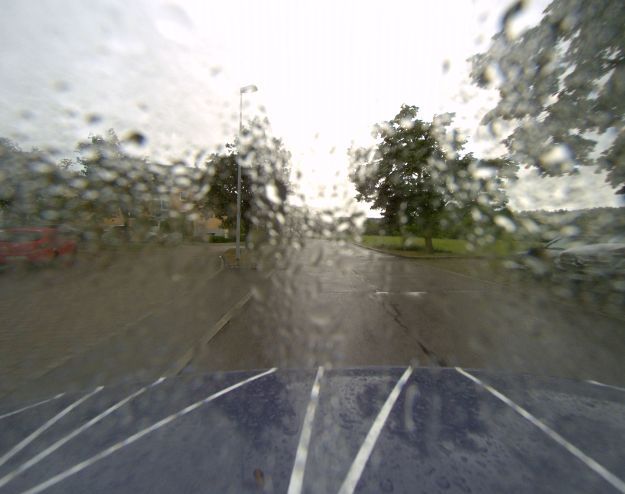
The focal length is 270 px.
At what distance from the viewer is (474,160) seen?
49.2 feet

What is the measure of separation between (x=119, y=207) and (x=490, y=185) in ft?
78.3

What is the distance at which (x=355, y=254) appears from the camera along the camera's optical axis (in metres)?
17.2

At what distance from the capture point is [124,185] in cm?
1863

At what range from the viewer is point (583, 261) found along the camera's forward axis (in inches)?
210

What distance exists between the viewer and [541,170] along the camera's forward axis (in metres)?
6.28

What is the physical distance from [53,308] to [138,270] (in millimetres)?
4838

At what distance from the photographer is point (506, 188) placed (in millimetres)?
14215

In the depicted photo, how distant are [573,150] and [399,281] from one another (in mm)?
5118

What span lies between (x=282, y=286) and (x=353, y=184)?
12563mm

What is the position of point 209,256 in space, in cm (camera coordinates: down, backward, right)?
(55, -1596, -602)

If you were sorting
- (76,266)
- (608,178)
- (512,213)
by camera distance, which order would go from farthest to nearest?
(512,213), (76,266), (608,178)

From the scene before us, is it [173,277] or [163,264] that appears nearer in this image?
[173,277]

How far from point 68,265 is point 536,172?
16633 millimetres

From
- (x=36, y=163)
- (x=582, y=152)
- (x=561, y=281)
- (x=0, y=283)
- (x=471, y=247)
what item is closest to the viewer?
(x=582, y=152)

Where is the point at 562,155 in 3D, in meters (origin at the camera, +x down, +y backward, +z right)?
(-2.05, -5.65, 5.66)

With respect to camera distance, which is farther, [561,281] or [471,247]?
[471,247]

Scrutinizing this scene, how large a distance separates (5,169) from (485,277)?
2720cm

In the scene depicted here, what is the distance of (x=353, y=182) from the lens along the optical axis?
54.4ft

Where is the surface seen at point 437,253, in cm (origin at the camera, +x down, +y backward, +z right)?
(40, -1692, 818)

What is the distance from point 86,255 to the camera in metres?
14.2

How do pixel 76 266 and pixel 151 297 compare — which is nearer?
pixel 151 297

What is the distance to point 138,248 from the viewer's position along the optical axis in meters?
18.3
